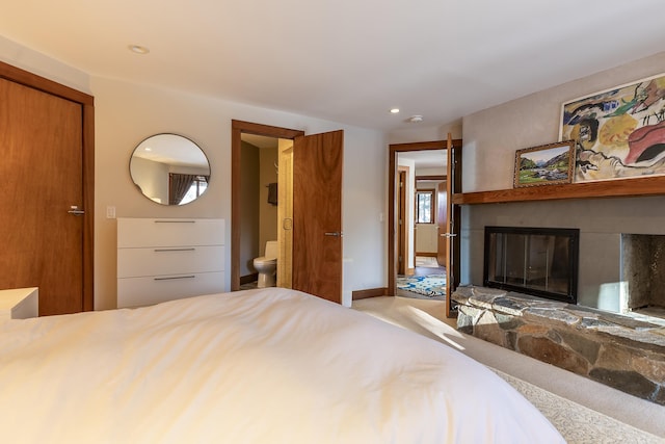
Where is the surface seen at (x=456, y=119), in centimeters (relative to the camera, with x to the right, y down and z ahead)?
(146, -121, 376)

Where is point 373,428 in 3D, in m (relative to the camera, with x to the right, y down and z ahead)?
(0.08, 0.41, 0.64)

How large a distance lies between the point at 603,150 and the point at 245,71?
9.45 feet

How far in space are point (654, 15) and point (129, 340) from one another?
3077mm

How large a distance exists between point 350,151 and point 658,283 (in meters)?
3.15

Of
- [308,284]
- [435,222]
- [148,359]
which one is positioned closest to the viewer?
[148,359]

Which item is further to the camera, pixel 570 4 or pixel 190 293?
pixel 190 293

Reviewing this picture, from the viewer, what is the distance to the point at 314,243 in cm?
356

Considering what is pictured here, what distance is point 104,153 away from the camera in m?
2.73

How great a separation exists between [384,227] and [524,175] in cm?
182

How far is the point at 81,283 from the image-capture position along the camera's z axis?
2.62m

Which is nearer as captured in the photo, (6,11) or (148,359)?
(148,359)

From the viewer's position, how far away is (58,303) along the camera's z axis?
2475mm

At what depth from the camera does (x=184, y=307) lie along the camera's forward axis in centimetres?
137

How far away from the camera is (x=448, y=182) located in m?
3.28

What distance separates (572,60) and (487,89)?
0.65 m

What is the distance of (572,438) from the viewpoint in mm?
1531

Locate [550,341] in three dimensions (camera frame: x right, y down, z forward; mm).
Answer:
(1623, 891, 2385)

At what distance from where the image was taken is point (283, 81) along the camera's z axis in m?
2.77

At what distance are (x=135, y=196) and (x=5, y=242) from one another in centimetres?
91

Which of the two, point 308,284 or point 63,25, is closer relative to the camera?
point 63,25

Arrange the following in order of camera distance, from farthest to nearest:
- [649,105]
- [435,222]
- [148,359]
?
[435,222] > [649,105] > [148,359]

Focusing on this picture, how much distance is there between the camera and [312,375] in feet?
2.63
